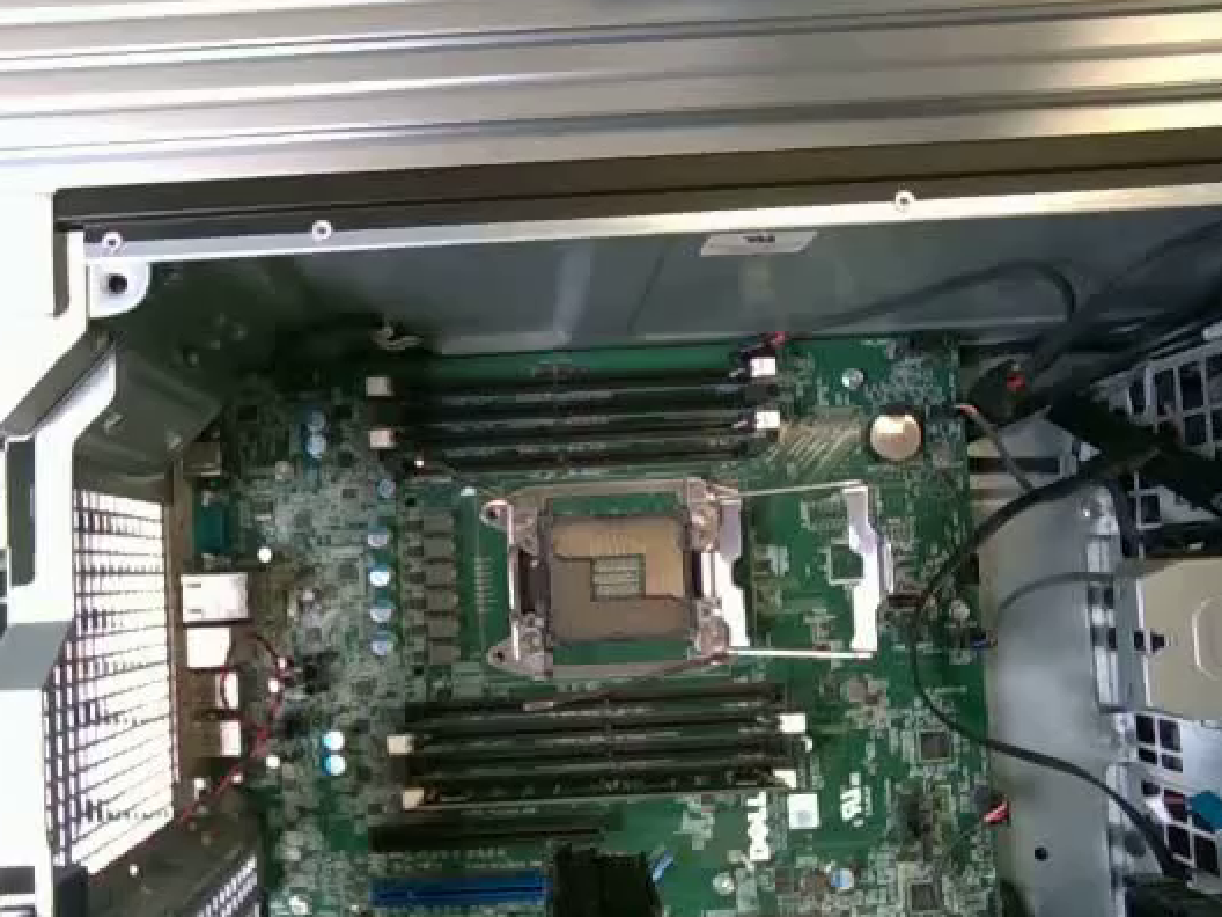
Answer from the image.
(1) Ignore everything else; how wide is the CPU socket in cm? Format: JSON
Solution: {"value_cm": 8.6}
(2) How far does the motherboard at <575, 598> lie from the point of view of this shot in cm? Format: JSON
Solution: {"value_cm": 35.5}
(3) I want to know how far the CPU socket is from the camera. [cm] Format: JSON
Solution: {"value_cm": 35.6}
